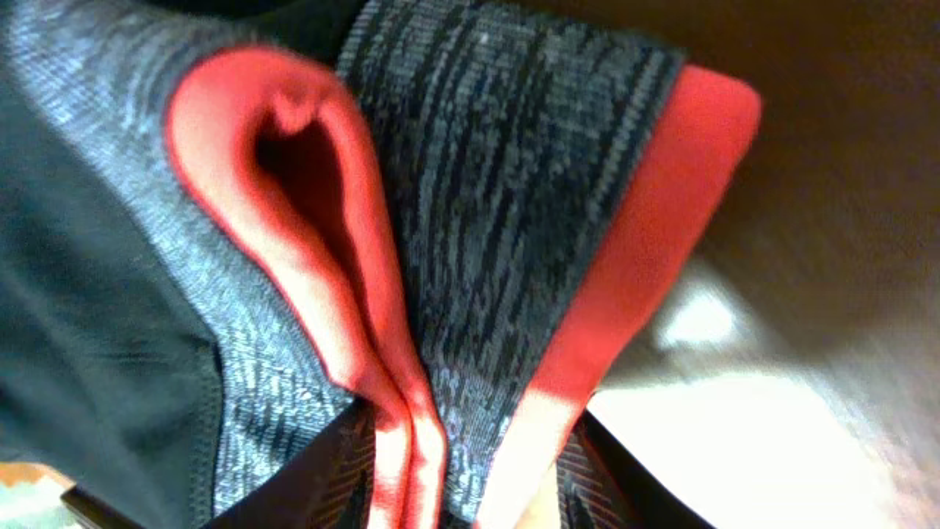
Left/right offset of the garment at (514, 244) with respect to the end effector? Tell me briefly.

It comes to 0.8 cm to the right.

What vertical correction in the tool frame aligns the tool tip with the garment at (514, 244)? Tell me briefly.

4.1 cm up.

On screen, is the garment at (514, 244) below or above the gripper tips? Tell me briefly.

In the camera image, the garment at (514, 244) is above the gripper tips.

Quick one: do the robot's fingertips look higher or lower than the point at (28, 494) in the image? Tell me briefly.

In the image, the robot's fingertips appear higher than the point at (28, 494).

